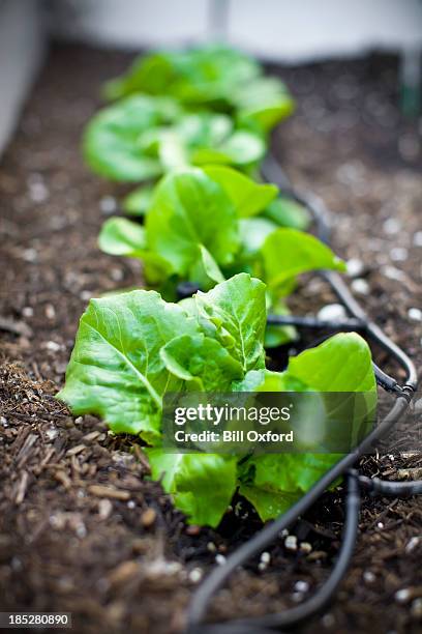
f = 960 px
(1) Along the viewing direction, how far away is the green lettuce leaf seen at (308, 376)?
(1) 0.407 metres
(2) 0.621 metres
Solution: (1) 0.407 metres
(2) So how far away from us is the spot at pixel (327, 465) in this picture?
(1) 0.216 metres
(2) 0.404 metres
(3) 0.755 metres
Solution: (2) 0.404 metres
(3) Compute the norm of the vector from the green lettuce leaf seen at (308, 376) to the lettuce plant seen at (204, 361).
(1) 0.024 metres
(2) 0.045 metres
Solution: (2) 0.045 metres
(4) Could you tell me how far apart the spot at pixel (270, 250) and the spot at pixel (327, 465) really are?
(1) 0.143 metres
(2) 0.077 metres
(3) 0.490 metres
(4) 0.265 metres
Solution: (1) 0.143 metres
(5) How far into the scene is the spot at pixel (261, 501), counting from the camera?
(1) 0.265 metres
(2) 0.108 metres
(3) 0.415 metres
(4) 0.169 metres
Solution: (3) 0.415 metres
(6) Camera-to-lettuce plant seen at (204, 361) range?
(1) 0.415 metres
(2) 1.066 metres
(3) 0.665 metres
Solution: (1) 0.415 metres
